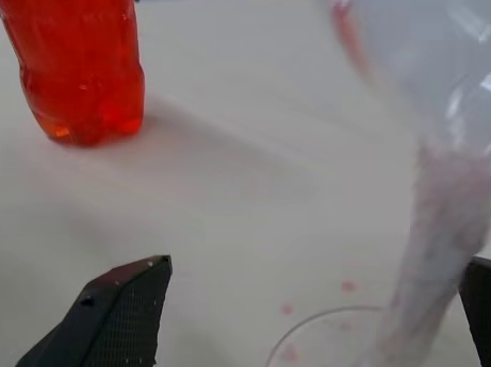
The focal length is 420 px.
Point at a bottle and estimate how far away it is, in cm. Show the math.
Position in the image: (68, 22)
Edges: (19, 62), (137, 46)
Size in the image = sqrt((137 - 19)^2 + (62 - 46)^2) = 119 px
Real size ≈ 6.1 cm
Distance = focal length * real size / size in the image = 420 * 6.1 / 119 = 21.5 cm
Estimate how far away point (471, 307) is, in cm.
9.0
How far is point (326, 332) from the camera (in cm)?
14.6
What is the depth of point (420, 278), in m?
0.101
